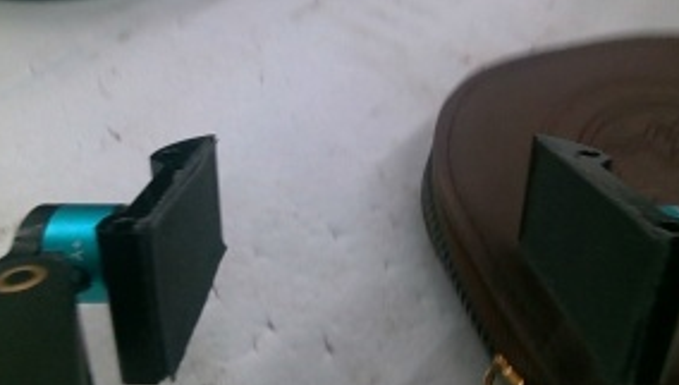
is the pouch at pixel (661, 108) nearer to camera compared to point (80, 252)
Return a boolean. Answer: false
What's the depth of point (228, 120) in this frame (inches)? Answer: That's 6.0 in.
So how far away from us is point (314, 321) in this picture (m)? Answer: 0.123 m.
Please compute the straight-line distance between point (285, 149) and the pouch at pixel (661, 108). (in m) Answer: I'd say 0.097 m.
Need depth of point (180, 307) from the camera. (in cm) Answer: Close to 8.1 cm.
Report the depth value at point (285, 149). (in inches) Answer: Its depth is about 5.8 in.
